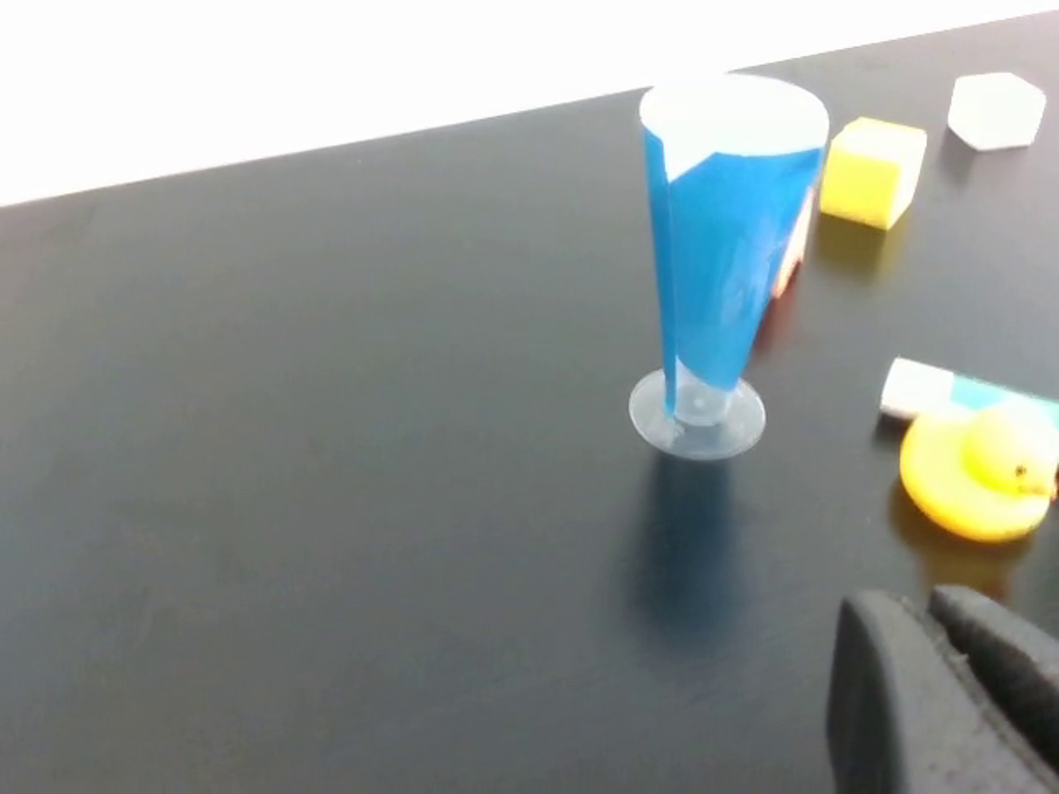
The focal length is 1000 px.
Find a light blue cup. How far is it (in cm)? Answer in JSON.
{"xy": [733, 141], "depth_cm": 31.1}
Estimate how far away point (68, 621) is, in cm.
32.0
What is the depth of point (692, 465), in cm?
37.4
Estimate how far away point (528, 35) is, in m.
0.620
